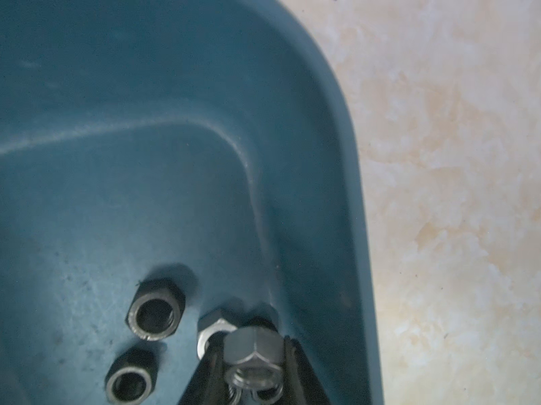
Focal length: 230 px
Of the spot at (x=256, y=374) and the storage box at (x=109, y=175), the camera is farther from the storage box at (x=109, y=175).
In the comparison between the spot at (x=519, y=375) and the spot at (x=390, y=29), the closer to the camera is the spot at (x=390, y=29).
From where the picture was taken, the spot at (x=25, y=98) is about 7.6 cm away.
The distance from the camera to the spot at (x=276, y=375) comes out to 7.4 cm.
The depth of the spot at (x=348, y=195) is 6.5 cm.
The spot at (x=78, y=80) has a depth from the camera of 7.6 cm.
